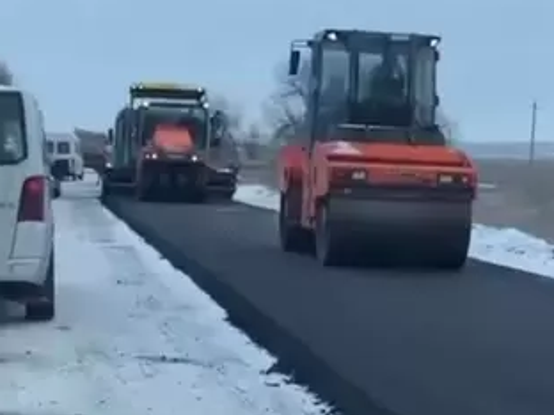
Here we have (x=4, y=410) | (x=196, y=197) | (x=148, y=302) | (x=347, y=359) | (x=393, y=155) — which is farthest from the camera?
(x=196, y=197)

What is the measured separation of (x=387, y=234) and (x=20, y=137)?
8.60 m

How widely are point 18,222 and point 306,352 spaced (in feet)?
9.26

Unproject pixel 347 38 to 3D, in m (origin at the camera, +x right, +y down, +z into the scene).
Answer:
(0.93, -2.24, 25.12)

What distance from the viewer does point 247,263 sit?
23.6 meters

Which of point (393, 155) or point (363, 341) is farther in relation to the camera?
point (393, 155)

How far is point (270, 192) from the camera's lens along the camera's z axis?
6435 centimetres

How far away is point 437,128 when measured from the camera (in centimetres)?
2506

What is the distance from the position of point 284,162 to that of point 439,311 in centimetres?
1077

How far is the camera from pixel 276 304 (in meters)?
17.7

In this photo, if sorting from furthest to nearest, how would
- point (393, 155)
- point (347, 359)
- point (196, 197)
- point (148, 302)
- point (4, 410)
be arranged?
1. point (196, 197)
2. point (393, 155)
3. point (148, 302)
4. point (347, 359)
5. point (4, 410)

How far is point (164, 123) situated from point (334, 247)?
2672cm

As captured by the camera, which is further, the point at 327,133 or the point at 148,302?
the point at 327,133

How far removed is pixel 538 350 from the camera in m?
14.4

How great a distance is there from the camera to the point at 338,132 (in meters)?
24.8

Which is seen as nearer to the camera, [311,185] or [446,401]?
[446,401]

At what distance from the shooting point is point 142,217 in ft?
126

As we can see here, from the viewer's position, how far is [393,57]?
25.2 meters

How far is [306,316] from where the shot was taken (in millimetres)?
16582

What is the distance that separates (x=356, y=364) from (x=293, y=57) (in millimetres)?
12411

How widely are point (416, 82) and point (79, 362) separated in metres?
12.7

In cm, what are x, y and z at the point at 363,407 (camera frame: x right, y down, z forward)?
(51, 119, 1134)

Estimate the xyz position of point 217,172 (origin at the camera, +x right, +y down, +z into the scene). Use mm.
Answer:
(-1563, -910, 50036)
